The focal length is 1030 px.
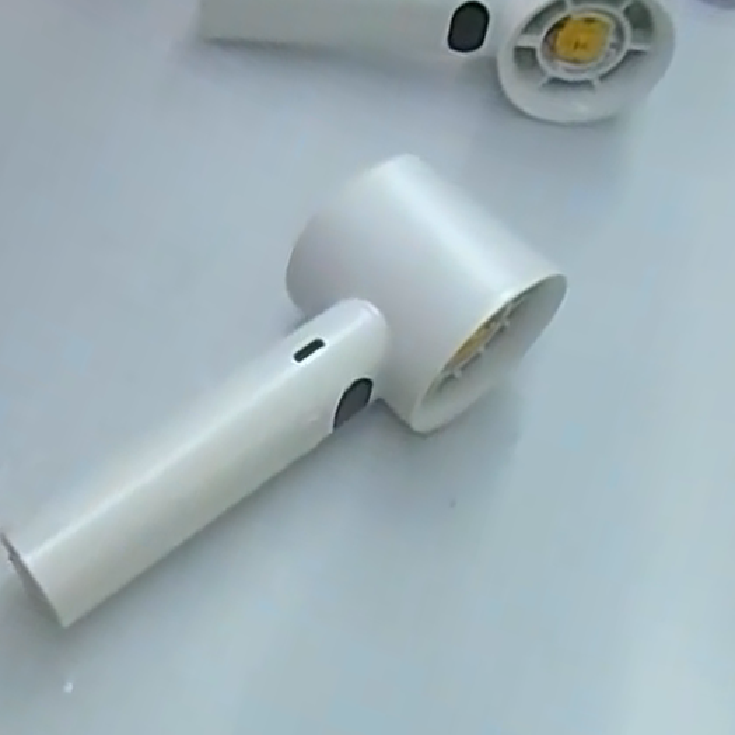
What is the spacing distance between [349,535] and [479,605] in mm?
58

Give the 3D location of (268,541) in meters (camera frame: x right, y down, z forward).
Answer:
(-0.026, 0.045, 0.266)

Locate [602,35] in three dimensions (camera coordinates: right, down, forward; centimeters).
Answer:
(8.0, -11.3, 36.5)

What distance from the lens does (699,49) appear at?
431mm

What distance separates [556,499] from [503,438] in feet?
0.125

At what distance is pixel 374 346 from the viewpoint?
265mm

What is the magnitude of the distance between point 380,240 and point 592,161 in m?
0.145

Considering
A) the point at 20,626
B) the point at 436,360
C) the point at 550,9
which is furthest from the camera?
the point at 550,9

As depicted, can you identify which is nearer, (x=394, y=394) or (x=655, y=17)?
(x=394, y=394)

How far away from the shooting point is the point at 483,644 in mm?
315

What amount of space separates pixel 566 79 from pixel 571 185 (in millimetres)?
38

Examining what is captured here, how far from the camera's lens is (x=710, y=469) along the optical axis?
385 millimetres

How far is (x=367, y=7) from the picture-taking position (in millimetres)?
367

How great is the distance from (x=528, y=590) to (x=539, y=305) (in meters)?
0.098

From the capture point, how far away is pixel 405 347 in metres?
0.269

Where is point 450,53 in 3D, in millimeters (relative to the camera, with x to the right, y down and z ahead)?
(29, -113, 378)

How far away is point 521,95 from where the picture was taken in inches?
15.23

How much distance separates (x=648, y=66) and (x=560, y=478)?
0.487ft

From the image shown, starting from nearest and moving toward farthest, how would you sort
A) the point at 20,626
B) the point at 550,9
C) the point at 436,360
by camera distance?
the point at 20,626
the point at 436,360
the point at 550,9

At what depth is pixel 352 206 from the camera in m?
0.279

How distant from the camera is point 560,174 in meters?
0.391

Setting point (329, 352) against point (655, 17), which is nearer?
point (329, 352)

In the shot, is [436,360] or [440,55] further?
[440,55]
